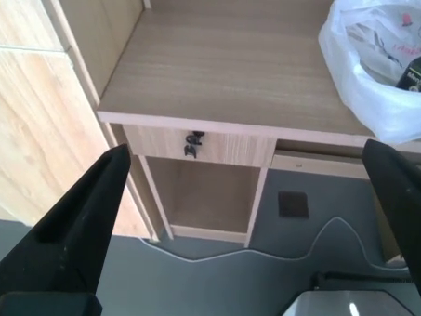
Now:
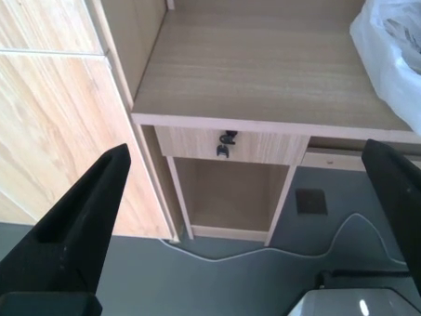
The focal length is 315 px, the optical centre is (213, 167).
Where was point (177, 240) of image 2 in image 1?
[156, 239]
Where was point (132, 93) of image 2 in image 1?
[98, 91]
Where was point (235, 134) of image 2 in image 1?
[202, 134]
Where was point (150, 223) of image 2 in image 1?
[126, 221]
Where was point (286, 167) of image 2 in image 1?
[258, 169]
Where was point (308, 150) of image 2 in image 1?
[276, 152]
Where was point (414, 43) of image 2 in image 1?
[383, 47]
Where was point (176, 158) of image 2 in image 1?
[148, 157]
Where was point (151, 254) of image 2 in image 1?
[129, 252]
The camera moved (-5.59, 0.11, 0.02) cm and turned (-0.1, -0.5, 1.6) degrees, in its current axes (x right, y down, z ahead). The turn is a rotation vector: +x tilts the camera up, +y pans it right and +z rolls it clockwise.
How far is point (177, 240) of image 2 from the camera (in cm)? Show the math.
In image 1: (156, 239)
Lens distortion: small
With the camera's turn undone = (156, 239) rotated by (0.1, 0.5, -1.6) degrees = (161, 240)
Parallax in x = 161 − 177 = -16 px
Pixels from centre = 161 − 213 = -52 px
Depth = (focal length × move right − pixels from centre × move ahead) / parallax = (315 × (-5.59) − (-52) × 0.02) / (-16) = (-1760.85 − (-1.04)) / (-16) = -1759.81 / (-16) = 110.0 cm
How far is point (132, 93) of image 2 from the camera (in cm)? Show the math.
In image 1: (98, 91)
Lens distortion: small
With the camera's turn undone = (98, 91) rotated by (0.1, 0.5, -1.6) degrees = (99, 94)
Parallax in x = 99 − 132 = -33 px
Pixels from centre = 99 − 213 = -114 px
Depth = (focal length × move right − pixels from centre × move ahead) / parallax = (315 × (-5.59) − (-114) × 0.02) / (-33) = (-1760.85 − (-2.28)) / (-33) = -1758.57 / (-33) = 53.3 cm
